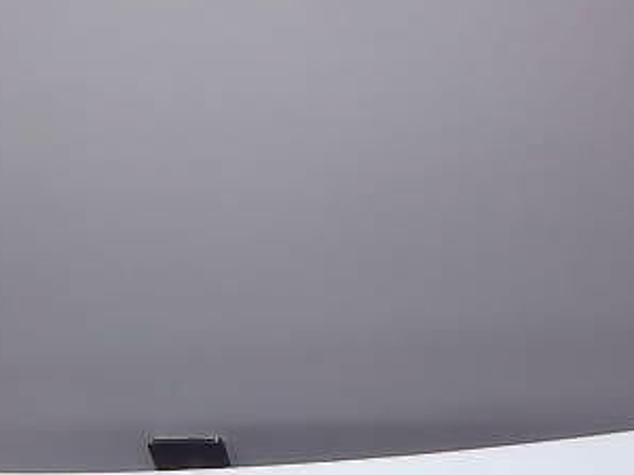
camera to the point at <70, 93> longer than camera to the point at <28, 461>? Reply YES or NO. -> NO.
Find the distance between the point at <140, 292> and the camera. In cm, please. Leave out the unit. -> 95.1
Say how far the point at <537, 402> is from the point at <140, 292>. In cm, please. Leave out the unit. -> 39.6
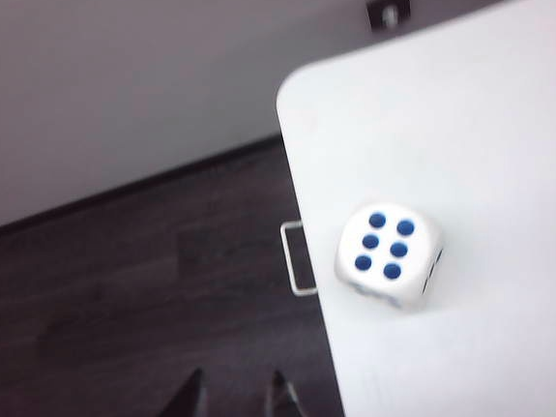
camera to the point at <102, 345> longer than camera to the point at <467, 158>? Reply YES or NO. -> YES.
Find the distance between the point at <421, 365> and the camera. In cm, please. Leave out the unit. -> 41.3
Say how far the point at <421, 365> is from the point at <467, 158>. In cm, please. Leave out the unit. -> 21.7
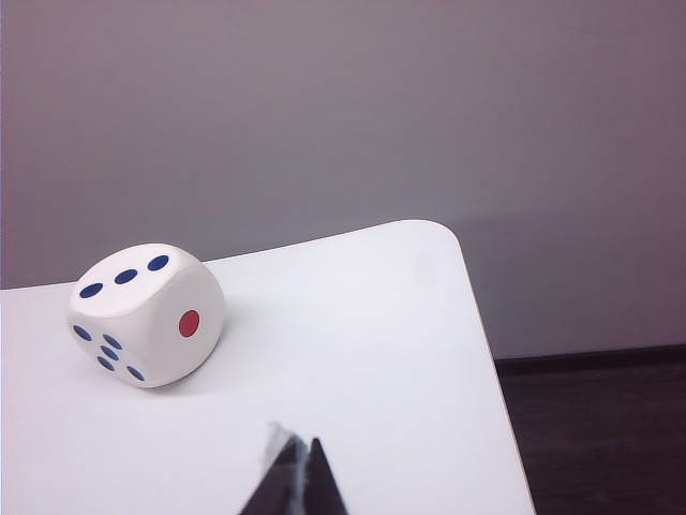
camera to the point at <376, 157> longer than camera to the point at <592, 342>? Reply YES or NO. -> NO.
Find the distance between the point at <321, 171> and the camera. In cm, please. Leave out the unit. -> 80.7
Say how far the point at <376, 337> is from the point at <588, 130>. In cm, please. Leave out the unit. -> 57.7
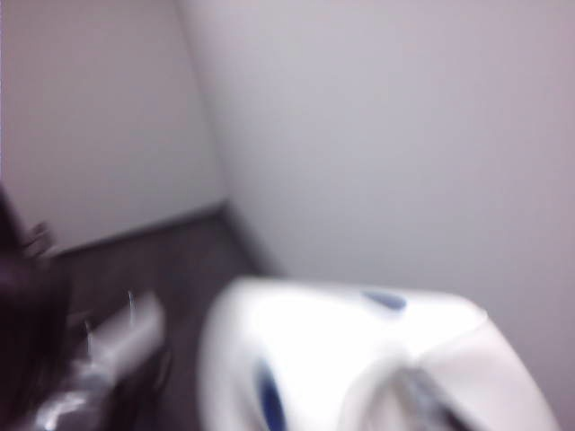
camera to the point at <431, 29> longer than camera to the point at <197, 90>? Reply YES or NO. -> NO.
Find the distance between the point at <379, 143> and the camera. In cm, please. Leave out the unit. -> 96.3
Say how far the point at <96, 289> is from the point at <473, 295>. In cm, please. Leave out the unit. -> 268.2
